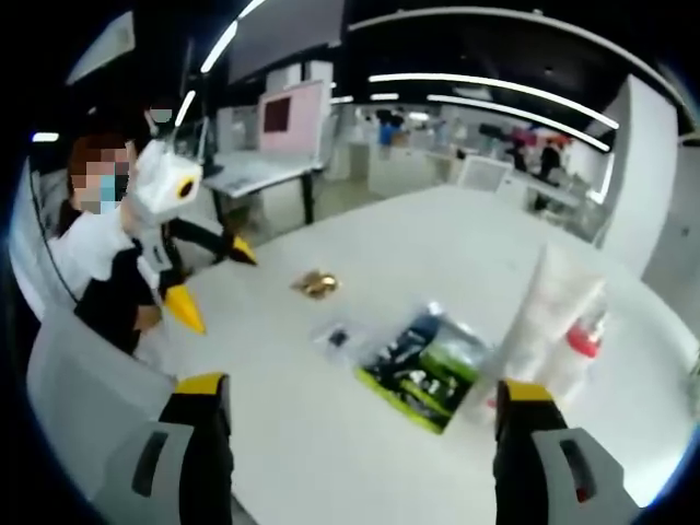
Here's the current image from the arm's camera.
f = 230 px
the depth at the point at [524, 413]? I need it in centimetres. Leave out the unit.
6.1
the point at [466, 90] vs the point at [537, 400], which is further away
point at [466, 90]
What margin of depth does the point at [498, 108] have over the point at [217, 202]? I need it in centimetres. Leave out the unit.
117.5
